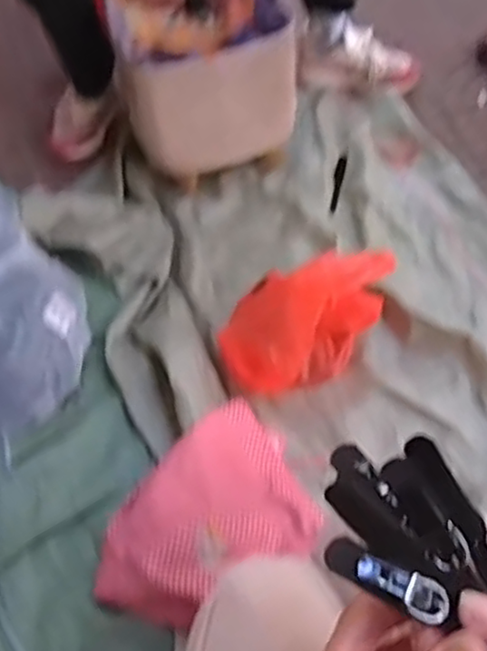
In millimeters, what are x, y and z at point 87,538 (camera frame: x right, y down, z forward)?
(-195, 267, 837)

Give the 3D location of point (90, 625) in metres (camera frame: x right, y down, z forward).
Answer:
(-0.181, 0.352, 0.777)

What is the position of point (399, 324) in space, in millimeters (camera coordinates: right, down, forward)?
(221, 1, 969)

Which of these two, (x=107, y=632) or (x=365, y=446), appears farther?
(x=365, y=446)

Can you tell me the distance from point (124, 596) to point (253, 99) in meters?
0.710

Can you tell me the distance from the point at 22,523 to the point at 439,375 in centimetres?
58.0

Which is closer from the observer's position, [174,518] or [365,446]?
[174,518]

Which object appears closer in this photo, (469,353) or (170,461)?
(170,461)

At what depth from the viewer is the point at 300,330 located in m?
0.877

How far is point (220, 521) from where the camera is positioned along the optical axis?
785mm

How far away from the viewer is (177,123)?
1049 mm

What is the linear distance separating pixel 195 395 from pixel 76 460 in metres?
0.182

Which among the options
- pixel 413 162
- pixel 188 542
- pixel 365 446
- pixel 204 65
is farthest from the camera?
pixel 413 162

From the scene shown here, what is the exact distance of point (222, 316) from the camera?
3.339ft

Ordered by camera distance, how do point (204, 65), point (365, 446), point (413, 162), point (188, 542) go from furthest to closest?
1. point (413, 162)
2. point (204, 65)
3. point (365, 446)
4. point (188, 542)

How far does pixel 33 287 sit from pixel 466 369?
59.7 centimetres

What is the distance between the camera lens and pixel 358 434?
2.948 feet

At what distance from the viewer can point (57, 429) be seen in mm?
949

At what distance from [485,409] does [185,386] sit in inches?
15.68

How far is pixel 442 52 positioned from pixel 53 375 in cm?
92.8

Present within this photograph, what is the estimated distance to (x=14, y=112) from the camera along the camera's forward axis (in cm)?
136.9

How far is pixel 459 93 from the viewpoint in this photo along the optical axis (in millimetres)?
1276

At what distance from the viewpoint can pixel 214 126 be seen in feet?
3.477
